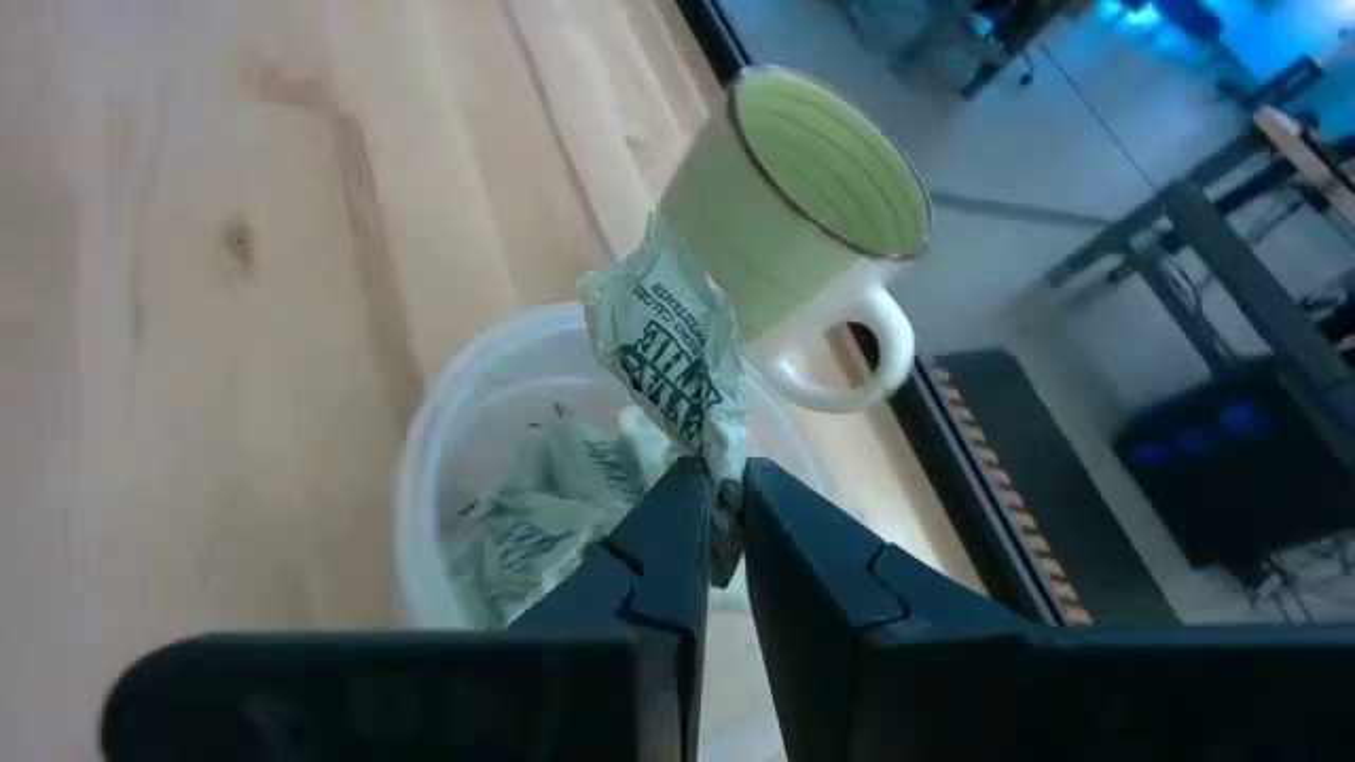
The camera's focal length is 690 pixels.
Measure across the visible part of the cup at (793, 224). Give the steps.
Physical size ≈ 10.2 cm
Opposite edges: (700, 132), (913, 344)
Size in the image = sqrt((913 - 700)^2 + (344 - 132)^2) = 301 px
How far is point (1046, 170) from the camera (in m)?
3.394
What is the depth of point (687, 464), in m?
0.104
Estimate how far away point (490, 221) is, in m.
0.284
